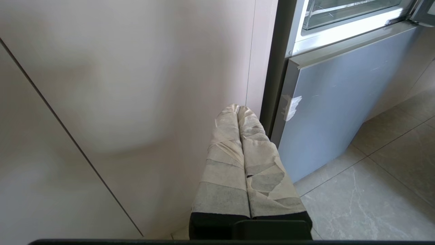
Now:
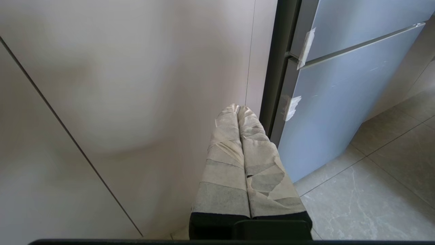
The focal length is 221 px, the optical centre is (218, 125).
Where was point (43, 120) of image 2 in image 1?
[43, 121]
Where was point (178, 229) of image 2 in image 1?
[178, 229]
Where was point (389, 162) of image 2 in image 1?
[390, 162]
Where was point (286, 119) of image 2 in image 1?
[287, 119]
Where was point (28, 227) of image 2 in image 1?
[28, 227]
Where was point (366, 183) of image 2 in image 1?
[367, 183]
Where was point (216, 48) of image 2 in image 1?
[216, 49]
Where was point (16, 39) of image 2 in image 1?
[16, 41]
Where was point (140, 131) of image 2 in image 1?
[141, 131]
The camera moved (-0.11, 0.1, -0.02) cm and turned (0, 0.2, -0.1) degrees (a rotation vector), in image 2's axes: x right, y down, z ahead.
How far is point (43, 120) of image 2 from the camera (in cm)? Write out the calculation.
In image 1: (43, 121)
Lens distortion: small
With the camera's turn undone = (43, 121) rotated by (0, -0.2, 0.1) degrees = (42, 121)
Disparity in x = 42 - 43 = -1 px, too small to triangulate
Depth by eye ≈ 35.2 cm
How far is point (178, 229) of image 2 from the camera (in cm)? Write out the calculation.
In image 1: (178, 229)
Lens distortion: small
With the camera's turn undone = (178, 229) rotated by (0, -0.2, 0.1) degrees = (177, 229)
Disparity in x = 177 - 178 = -1 px, too small to triangulate
Depth by eye ≈ 95.5 cm
